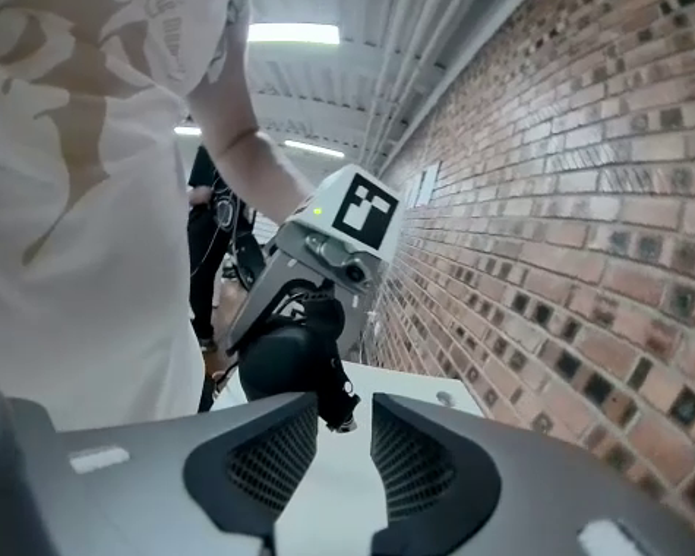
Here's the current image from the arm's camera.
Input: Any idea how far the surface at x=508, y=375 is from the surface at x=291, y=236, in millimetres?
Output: 559 millimetres
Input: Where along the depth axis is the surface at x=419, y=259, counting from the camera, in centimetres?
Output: 123.8 centimetres
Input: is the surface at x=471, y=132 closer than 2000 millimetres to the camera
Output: yes
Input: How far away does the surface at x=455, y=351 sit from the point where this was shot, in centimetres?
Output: 66.7 centimetres
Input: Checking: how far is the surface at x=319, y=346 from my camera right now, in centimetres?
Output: 13.2 centimetres
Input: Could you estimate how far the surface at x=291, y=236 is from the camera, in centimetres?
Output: 18.6 centimetres
